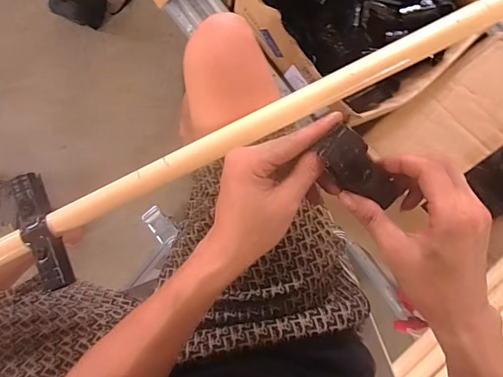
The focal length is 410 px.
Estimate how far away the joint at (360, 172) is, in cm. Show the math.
Edge pixels: (324, 137), (389, 206)
Physical size ≈ 7.9 cm
Size in pixels = √((389 - 324)² + (206 - 137)²) = 95 px
Depth = focal length × physical size / size in pixels = 410 × 7.9 / 95 = 34.1 cm
